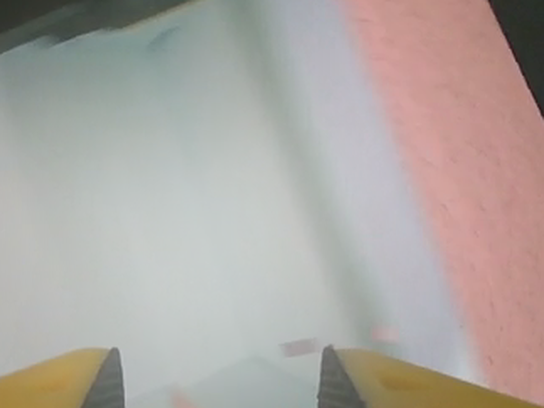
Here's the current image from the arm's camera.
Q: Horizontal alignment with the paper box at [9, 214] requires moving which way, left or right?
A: left
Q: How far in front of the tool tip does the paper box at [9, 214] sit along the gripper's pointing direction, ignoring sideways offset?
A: about 5.1in
